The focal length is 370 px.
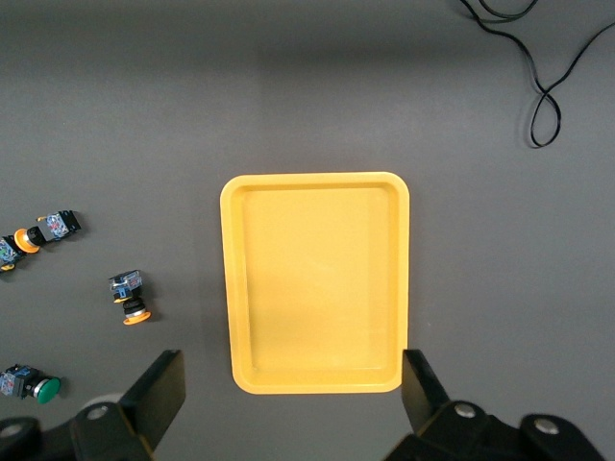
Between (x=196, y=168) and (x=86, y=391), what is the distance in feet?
1.377

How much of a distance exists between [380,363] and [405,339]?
6.1cm

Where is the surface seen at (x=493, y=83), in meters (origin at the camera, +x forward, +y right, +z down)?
(0.523, 0.260, -0.211)

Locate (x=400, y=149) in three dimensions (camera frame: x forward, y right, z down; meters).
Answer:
(0.540, 0.131, -0.120)

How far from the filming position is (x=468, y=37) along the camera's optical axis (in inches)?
20.26

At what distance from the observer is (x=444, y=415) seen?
0.105 m

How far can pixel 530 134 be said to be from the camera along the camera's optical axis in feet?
1.747

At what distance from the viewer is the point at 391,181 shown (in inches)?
20.49

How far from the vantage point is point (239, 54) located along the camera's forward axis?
526mm

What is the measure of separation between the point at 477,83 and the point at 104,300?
65.3cm

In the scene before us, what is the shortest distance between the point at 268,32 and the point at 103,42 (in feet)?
0.783

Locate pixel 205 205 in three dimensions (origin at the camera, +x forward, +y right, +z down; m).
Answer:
(0.560, -0.158, -0.041)

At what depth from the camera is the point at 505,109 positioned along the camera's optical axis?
52.8cm

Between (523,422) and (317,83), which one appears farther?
(317,83)

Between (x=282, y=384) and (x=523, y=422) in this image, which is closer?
(x=523, y=422)

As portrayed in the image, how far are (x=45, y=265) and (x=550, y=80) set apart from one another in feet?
2.644

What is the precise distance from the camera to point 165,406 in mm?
134

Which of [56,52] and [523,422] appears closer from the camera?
[523,422]

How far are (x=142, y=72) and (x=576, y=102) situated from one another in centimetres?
62.2

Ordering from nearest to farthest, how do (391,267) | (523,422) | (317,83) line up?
(523,422) → (317,83) → (391,267)

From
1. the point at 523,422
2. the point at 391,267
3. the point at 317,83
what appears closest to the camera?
the point at 523,422

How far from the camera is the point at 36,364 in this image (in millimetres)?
609

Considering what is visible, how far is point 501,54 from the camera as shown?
51.7 cm
